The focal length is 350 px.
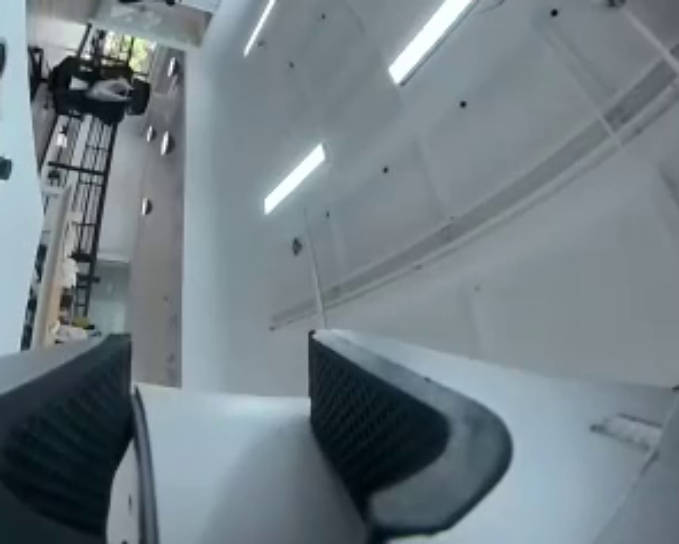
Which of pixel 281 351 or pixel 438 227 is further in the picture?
pixel 281 351

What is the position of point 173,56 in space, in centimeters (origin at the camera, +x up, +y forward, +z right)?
(396.7, 509.5, -291.0)

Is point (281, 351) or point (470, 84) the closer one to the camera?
point (470, 84)

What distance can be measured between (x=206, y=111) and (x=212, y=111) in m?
0.124

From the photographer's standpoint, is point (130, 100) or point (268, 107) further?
point (268, 107)

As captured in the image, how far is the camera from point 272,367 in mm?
4568

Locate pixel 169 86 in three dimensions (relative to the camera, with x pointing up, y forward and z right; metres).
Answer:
(3.309, 5.129, -2.955)

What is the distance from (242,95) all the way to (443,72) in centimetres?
384.4

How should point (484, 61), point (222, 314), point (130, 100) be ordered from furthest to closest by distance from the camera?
point (222, 314) > point (484, 61) > point (130, 100)

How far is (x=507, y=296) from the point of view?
2.453 meters

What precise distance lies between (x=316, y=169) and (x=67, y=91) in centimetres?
226.2

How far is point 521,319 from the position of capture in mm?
2370

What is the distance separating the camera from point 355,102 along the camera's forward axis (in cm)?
390.4

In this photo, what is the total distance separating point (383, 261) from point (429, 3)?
2581mm

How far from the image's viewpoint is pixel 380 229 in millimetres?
3548

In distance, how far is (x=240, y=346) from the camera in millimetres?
4381

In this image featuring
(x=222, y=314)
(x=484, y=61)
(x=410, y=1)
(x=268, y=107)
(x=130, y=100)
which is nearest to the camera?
(x=130, y=100)

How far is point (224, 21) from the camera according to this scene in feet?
15.265

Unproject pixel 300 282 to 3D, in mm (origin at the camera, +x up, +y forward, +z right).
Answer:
(-135, 4415, -470)

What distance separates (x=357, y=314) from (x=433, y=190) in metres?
1.337

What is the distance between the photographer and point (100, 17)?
394.8cm

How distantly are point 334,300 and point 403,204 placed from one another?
3.886 ft

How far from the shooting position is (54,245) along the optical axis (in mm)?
1432
